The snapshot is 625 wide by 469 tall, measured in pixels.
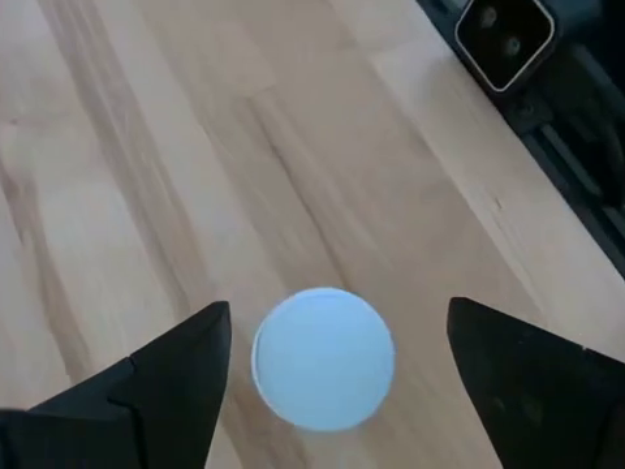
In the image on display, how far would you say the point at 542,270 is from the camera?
0.623 feet

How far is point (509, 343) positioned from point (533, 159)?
156 mm

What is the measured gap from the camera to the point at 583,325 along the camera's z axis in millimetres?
183

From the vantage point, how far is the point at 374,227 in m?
0.19

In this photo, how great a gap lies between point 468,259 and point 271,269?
0.09 m

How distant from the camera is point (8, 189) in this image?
18.5cm

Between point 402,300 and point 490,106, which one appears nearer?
point 402,300

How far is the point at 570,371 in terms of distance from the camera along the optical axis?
6.6cm

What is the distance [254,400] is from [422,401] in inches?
2.64

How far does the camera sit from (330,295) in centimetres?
11.0

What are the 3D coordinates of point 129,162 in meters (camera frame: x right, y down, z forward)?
(-0.085, -0.034, 0.193)

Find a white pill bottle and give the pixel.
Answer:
(322,358)

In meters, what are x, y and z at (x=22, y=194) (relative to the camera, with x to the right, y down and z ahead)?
(-0.131, -0.018, 0.185)

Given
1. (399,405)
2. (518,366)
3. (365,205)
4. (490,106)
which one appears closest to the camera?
(518,366)

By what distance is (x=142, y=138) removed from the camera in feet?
0.65

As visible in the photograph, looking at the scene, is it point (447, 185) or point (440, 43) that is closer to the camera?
point (447, 185)

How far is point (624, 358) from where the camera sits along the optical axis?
0.18 metres

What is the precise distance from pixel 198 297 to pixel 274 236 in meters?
0.04
